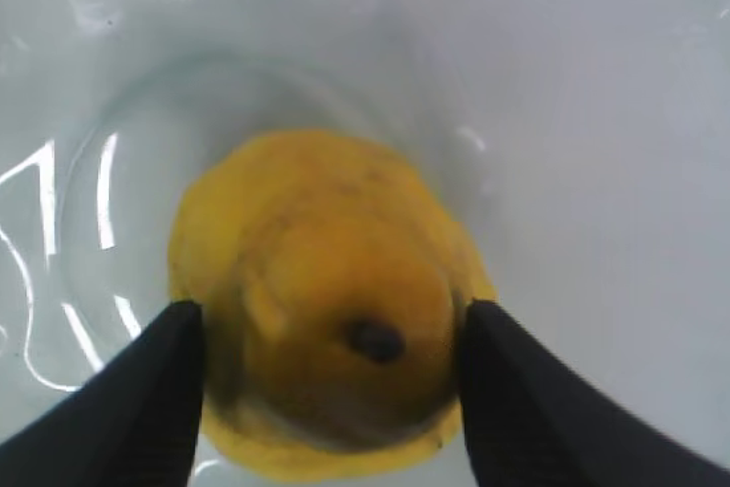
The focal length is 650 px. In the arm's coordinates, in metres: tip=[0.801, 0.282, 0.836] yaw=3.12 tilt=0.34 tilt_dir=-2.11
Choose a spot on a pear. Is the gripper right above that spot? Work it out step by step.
Pear: at (328, 312)
Spot straight below the gripper: (333, 350)
Offset right in the picture: about -0.004 m
Offset up in the picture: about 0.013 m
Picture right, in the arm's axes = (cos(yaw), sin(yaw)) = (cos(3.12), sin(3.12)) = (-1.000, 0.022)
Picture up, in the arm's axes = (-sin(yaw), cos(yaw)) = (-0.022, -1.000)
Move = offset right * picture right + offset up * picture up = -0.004 * (-1.000, 0.022) + 0.013 * (-0.022, -1.000) = (0.004, -0.013) m
New position = tip + move = (0.801, 0.282) + (0.004, -0.013) = (0.805, 0.269) m
Length of the move = sqrt(0.004^2 + (-0.013)^2) = 0.014 m
Lined up (within 0.02 m)? 0.014 < 0.02, so yes
